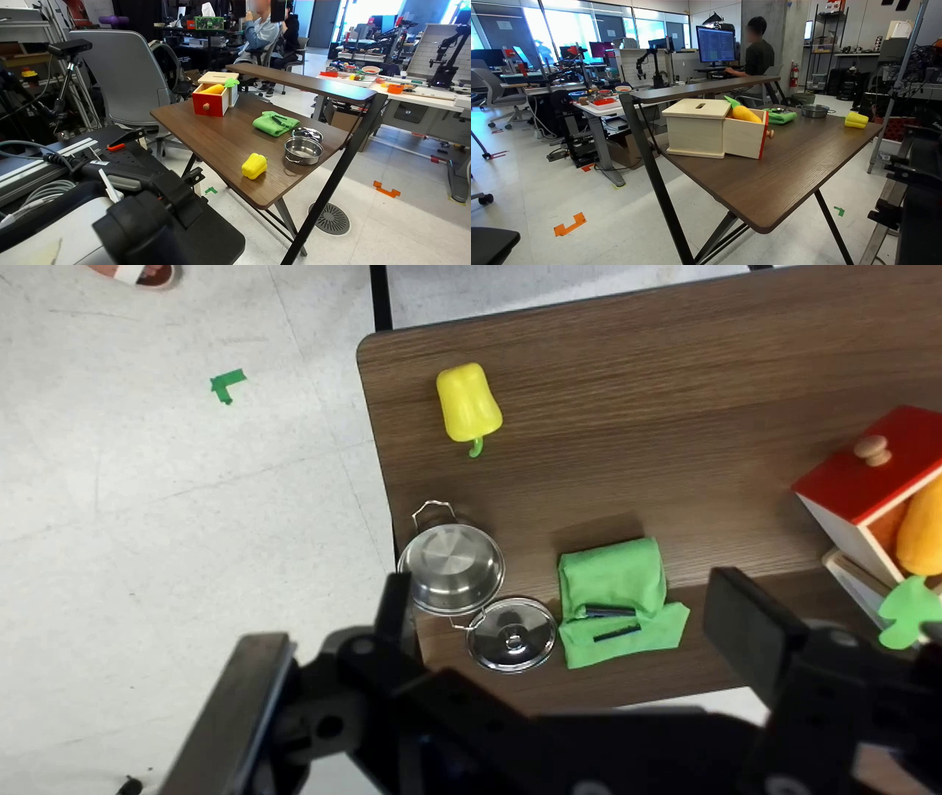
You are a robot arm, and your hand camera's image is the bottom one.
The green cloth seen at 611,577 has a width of 10.9 centimeters.
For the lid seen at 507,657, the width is 10.0 centimeters.
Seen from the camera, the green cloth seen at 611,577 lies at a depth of 54.1 centimeters.
